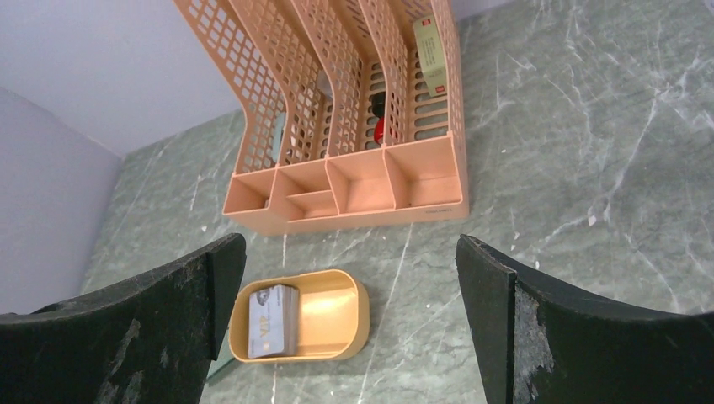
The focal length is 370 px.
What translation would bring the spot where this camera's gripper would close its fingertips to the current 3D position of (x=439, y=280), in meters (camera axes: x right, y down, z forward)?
(0.095, 0.077, 0.285)

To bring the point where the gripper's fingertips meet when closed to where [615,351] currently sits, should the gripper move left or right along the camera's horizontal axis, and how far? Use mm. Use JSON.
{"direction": "right", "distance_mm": 45}

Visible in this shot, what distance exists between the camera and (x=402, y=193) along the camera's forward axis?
0.472 m

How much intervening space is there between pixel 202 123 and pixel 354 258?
528 mm

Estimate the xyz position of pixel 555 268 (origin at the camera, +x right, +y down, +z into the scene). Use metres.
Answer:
(0.204, 0.073, 0.387)

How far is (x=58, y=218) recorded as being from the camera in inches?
29.55

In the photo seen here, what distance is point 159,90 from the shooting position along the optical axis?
0.729 metres

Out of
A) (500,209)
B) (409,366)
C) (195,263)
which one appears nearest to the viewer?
(195,263)

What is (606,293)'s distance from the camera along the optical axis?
358 mm

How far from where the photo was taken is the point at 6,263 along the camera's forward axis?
65.7 cm

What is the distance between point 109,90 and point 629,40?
2.927 feet

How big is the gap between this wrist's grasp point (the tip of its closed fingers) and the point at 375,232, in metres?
0.352

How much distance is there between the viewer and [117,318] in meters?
0.075

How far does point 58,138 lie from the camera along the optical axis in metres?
0.788

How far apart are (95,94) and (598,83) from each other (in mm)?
890

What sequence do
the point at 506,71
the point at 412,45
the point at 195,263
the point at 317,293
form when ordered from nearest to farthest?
the point at 195,263, the point at 317,293, the point at 506,71, the point at 412,45

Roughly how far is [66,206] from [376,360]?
0.756 metres

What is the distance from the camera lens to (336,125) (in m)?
0.507

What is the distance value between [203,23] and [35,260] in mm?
582

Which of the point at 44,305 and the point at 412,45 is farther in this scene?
the point at 44,305

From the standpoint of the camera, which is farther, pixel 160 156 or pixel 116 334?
pixel 160 156

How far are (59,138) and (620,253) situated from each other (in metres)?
1.037

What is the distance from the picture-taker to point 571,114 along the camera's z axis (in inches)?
17.89

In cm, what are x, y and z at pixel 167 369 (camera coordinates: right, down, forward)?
(-5.1, 4.4, 9.3)

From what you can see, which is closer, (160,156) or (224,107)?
(224,107)

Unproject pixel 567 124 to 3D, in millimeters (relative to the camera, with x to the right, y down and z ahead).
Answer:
(252, -93, 450)

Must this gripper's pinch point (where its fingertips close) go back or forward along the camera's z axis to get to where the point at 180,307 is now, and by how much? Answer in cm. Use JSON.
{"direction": "back", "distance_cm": 4.9}
